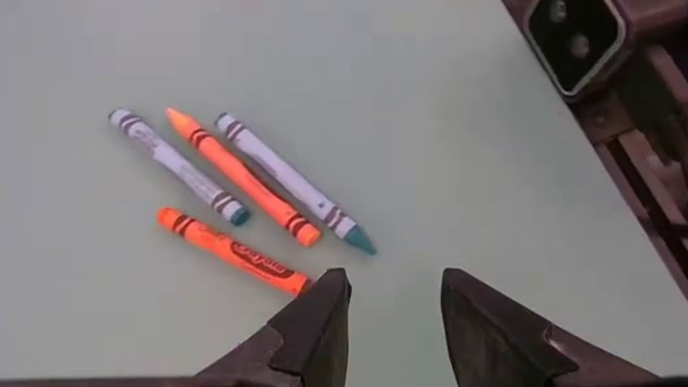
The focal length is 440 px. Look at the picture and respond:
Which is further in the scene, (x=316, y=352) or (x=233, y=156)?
(x=233, y=156)

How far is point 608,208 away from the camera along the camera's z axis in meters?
0.179

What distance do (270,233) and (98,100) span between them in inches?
4.40

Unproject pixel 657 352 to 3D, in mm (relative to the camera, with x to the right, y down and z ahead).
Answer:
(119, 60, 158)

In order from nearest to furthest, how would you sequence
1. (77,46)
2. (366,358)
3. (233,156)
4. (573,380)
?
(573,380) < (366,358) < (233,156) < (77,46)

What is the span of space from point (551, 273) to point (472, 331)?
10.7cm

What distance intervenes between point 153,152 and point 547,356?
0.594 feet

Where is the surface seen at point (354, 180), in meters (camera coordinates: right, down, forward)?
(0.005, -0.005, 0.191)

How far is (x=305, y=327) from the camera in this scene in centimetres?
7.3

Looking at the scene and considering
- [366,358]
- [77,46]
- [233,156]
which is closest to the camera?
[366,358]

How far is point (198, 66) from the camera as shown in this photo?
0.219 metres

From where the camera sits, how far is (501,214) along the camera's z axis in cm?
18.2

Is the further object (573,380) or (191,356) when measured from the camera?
(191,356)

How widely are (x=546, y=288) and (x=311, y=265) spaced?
9.5 centimetres

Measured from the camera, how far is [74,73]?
8.73 inches

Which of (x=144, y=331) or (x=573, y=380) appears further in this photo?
(x=144, y=331)

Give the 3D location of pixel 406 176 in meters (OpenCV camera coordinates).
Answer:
(0.027, -0.007, 0.191)

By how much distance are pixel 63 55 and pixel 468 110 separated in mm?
204

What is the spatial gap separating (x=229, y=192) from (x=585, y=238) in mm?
152

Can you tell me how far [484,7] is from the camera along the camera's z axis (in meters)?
0.223

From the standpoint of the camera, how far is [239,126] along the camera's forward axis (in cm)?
19.6

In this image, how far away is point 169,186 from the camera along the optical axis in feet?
0.642

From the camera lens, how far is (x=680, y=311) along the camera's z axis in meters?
0.163
